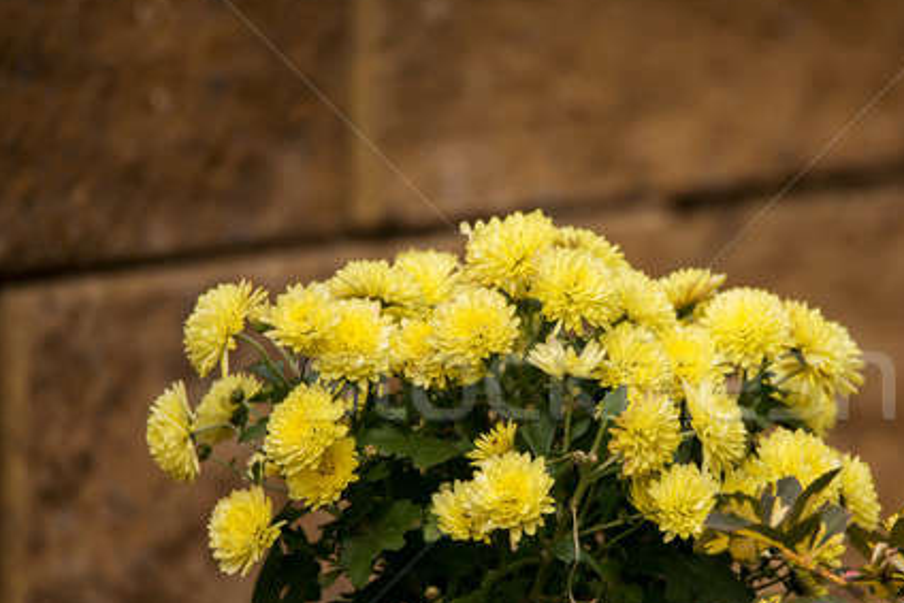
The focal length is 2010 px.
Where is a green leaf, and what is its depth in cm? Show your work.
Position in the image: (414, 446)
Opposite edges: (361, 437), (467, 450)
Size in the image = sqrt((467 - 361)^2 + (450 - 437)^2) = 107 px
True size: about 5.7 cm
Depth = focal length * true size / size in the image = 2010 * 5.7 / 107 = 107.1 cm
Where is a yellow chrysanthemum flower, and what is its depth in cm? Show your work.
Position in the image: (508, 250)
Opposite edges: (467, 273), (551, 222)
Size in the image = sqrt((551 - 467)^2 + (273 - 222)^2) = 98 px
True size: about 5.3 cm
Depth = focal length * true size / size in the image = 2010 * 5.3 / 98 = 108.7 cm
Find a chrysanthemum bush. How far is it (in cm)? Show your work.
Position in the image: (525, 469)
Opposite edges: (148, 425), (877, 520)
Size in the image = sqrt((877 - 148)^2 + (520 - 425)^2) = 735 px
True size: about 40.1 cm
Depth = focal length * true size / size in the image = 2010 * 40.1 / 735 = 109.7 cm
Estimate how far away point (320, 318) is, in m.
1.08
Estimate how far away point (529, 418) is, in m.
1.09
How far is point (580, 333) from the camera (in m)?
1.10
